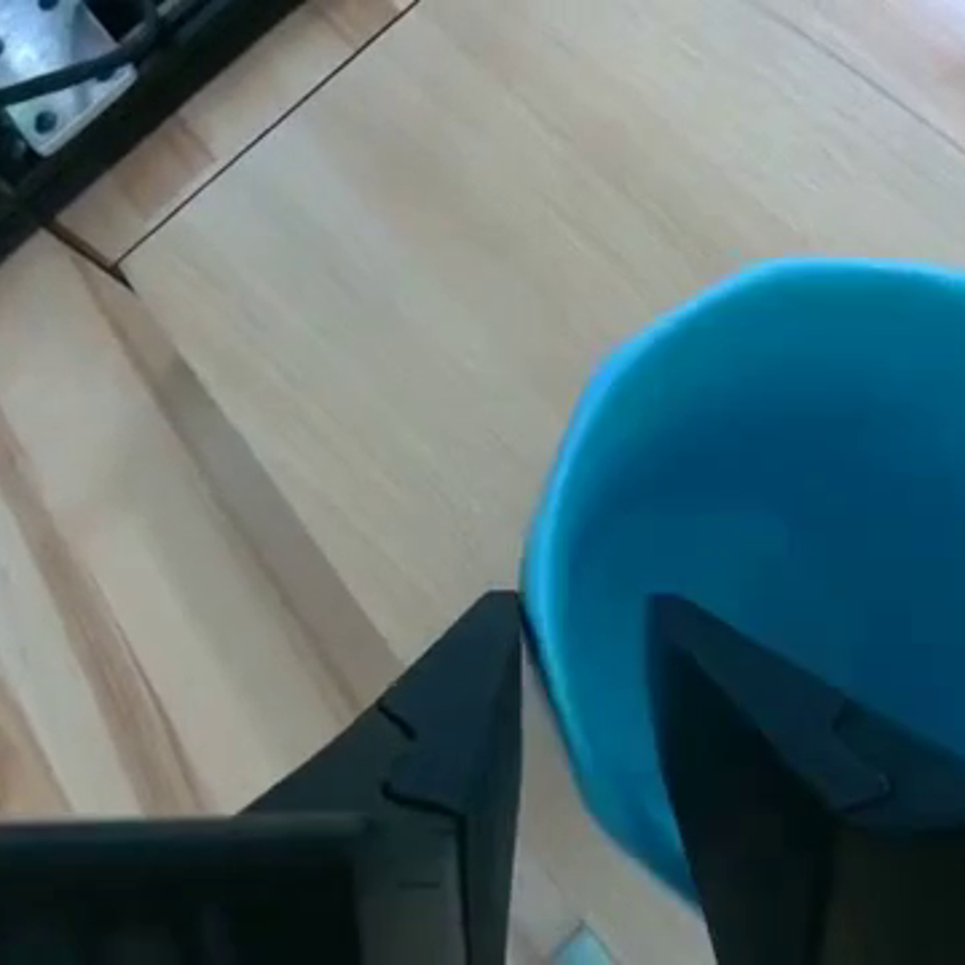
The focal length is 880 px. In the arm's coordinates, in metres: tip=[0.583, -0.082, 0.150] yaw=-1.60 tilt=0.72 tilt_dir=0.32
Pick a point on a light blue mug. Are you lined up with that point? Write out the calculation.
Light blue mug: at (861, 465)
Going straight down, the gripper lands at: (708, 698)
Offset right in the image ≈ 0.036 m
Offset up in the image ≈ 0.029 m
Image right, in the arm's axes = (cos(yaw), sin(yaw)) = (cos(-1.60), sin(-1.60)) = (-0.029, -1.000)
Image up, in the arm's axes = (-sin(yaw), cos(yaw)) = (1.000, -0.029)
Move = offset right · image right + offset up · image up = 0.036 · (-0.029, -1.000) + 0.029 · (1.000, -0.029) = (0.028, -0.037) m
New position = tip + move = (0.583, -0.082) + (0.028, -0.037) = (0.611, -0.119) m
Distance to move = √(0.028² + (-0.037)²) = 0.046 m
Lined up (within 0.02 m)? 0.046 ≥ 0.02, so no
